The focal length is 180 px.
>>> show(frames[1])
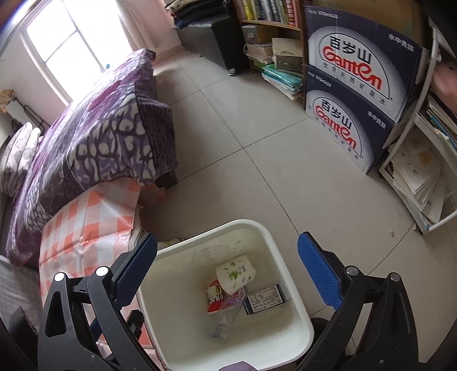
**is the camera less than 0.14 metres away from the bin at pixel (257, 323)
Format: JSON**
{"value": false}

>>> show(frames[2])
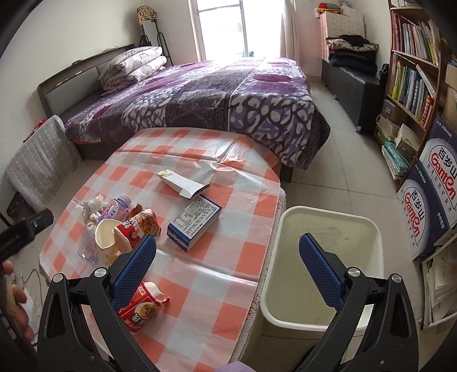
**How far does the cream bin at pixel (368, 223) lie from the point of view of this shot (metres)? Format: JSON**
{"value_m": 0.275}

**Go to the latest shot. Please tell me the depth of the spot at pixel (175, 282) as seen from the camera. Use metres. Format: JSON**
{"value_m": 0.253}

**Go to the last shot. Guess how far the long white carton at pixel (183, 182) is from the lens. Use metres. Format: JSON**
{"value_m": 0.391}

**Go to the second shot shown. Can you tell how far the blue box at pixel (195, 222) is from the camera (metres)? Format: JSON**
{"value_m": 0.310}

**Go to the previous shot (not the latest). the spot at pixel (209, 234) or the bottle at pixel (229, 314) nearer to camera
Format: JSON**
{"value": "spot at pixel (209, 234)"}

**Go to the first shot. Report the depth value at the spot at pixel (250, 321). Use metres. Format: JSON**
{"value_m": 0.338}

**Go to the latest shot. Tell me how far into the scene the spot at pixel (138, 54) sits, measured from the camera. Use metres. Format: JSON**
{"value_m": 1.285}

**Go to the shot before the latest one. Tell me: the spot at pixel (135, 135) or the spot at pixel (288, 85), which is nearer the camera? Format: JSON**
{"value": "spot at pixel (135, 135)"}

